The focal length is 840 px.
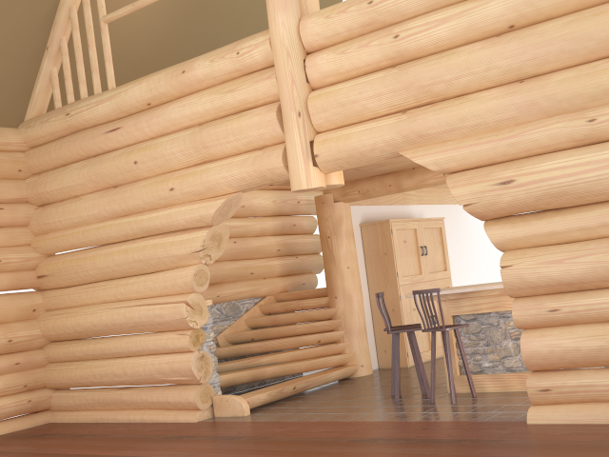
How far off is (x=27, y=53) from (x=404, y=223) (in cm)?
632

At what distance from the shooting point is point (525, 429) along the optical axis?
24.6 feet

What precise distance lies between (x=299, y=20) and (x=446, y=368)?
4.46 metres

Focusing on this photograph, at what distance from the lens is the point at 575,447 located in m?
6.59

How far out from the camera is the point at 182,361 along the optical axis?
34.9 ft

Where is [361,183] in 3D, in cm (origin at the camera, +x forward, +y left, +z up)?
(1296, -87, 69)

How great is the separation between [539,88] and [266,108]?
10.7 ft

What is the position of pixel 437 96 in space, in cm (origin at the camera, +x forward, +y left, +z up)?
(847, -132, 131)

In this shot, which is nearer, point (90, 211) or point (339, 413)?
point (339, 413)

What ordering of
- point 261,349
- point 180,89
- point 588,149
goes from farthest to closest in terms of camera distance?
point 261,349
point 180,89
point 588,149

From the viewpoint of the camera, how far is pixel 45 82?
1249 cm

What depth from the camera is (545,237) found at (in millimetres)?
7810

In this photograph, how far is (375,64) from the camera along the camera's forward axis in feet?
29.3

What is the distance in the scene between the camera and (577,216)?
7.62m

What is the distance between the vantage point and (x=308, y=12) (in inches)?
383

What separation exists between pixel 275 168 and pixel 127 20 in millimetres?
4872

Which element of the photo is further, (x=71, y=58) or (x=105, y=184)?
(x=71, y=58)

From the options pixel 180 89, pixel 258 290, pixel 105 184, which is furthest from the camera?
pixel 258 290

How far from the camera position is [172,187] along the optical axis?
10.7 m

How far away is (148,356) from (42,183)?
316 centimetres

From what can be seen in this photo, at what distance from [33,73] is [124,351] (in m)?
4.30

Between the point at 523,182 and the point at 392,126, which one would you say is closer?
the point at 523,182

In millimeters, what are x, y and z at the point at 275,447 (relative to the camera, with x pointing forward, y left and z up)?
(8233, 287, -2158)
